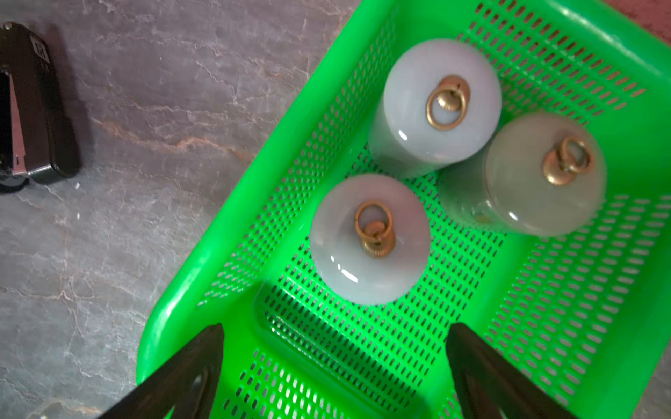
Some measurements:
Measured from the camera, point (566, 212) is 152 mm away.
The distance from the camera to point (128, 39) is 252 mm.
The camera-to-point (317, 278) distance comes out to 235 mm.
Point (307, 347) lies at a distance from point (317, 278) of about 63 mm.
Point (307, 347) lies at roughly 231 mm from the camera.
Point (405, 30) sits 202 mm from the camera.
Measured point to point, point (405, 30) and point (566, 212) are 176 mm apart.
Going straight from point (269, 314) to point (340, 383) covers 93 mm.
